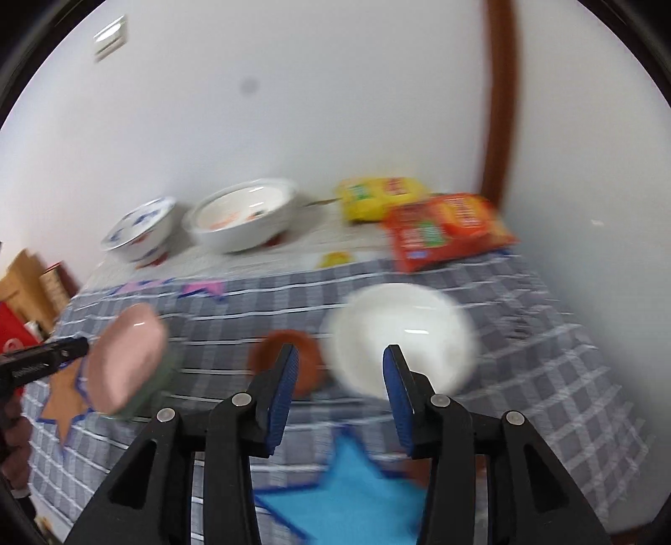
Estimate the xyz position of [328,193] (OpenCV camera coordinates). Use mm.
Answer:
(-25, -199, 528)

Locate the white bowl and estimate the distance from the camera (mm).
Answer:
(403, 336), 248 mm

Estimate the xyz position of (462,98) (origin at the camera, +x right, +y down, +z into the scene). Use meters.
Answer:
(0.262, -0.404, 0.402)

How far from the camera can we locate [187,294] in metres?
0.330

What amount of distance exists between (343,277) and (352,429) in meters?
0.195

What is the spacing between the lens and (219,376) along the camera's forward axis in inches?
9.70

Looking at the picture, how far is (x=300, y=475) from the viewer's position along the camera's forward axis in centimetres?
17.3

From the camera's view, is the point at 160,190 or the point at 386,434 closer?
the point at 386,434

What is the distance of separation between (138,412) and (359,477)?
239mm

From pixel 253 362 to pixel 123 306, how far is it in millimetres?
286

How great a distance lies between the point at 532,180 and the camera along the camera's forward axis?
39.4cm

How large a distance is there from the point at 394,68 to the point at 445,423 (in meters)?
0.553

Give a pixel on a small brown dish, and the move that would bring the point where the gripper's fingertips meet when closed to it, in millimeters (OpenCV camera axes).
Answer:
(308, 363), offset (-32, 36, 105)

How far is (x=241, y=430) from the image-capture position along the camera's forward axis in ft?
0.210

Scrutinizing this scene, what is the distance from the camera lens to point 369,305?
24.9 cm

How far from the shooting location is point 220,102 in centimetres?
36.2

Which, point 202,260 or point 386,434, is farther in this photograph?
point 202,260

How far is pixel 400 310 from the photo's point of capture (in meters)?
0.252

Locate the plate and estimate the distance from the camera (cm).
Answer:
(126,356), 24.2 cm
